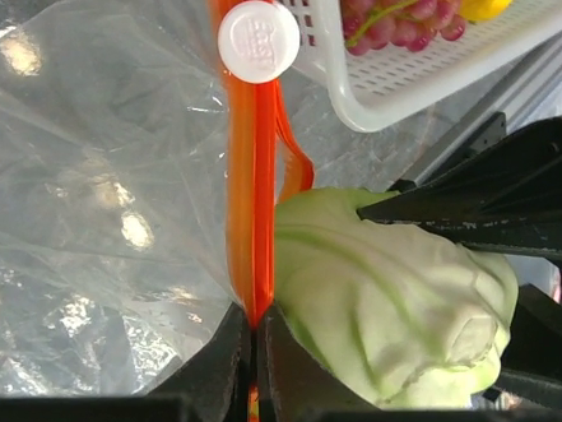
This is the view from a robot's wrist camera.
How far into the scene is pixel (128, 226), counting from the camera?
about 0.312 meters
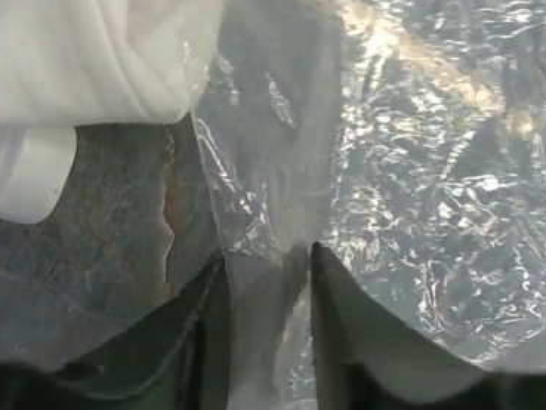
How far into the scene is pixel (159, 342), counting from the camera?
about 0.088 meters
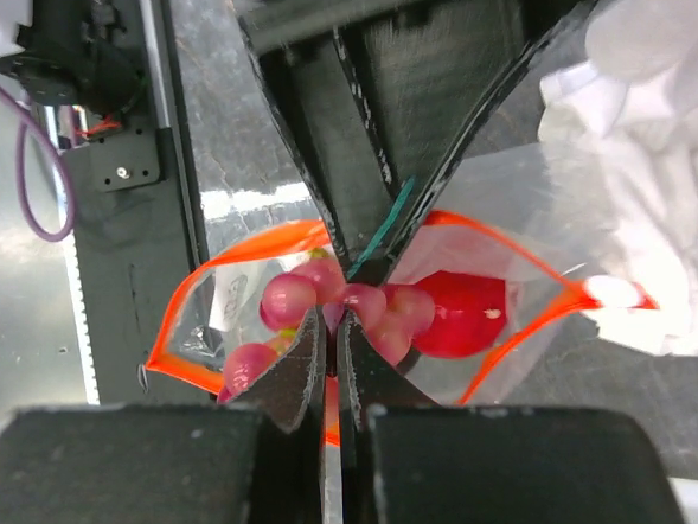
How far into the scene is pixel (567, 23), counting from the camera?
about 0.095 meters
